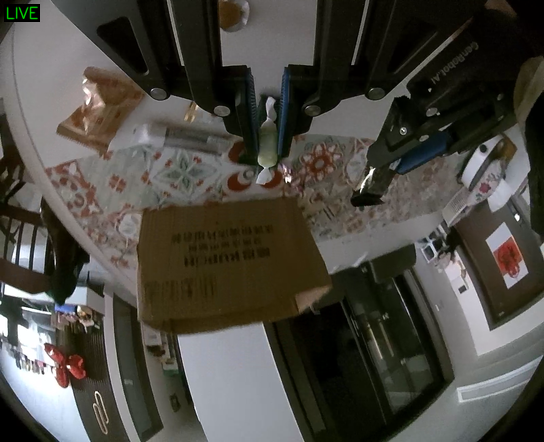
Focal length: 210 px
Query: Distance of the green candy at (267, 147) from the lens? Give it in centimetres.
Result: 11.4
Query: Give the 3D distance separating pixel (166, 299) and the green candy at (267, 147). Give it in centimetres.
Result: 18.1
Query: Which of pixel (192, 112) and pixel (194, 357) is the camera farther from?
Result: pixel (194, 357)
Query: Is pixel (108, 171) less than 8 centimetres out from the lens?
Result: No
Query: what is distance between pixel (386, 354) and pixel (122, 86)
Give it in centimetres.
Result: 207.2
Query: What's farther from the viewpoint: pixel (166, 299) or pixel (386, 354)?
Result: pixel (386, 354)
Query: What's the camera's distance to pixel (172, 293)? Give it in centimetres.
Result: 19.0
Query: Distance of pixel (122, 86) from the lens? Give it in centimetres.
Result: 12.1
